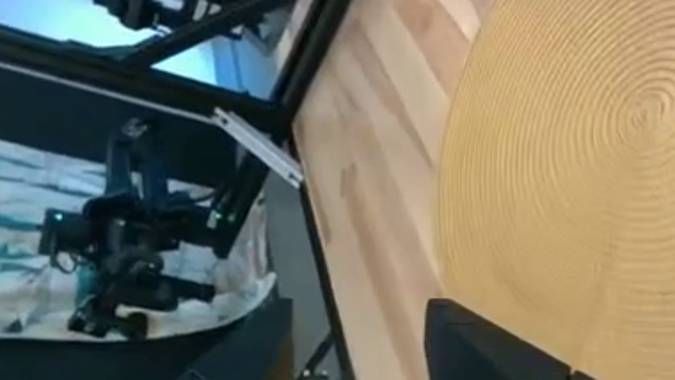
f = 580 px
The scene depth at the spot at (476, 63) is 45.6 centimeters.
Checking the spot at (160, 306) against the spot at (341, 125), the farther from the camera turns out to be the spot at (160, 306).
Between the spot at (329, 84) and the spot at (39, 345), the one lying at greater depth is the spot at (39, 345).
In this image, the depth of the spot at (25, 229) is roughly 264.0 centimeters.
Relative to the camera, the spot at (647, 132) sits at a depth of 31.0 centimeters.
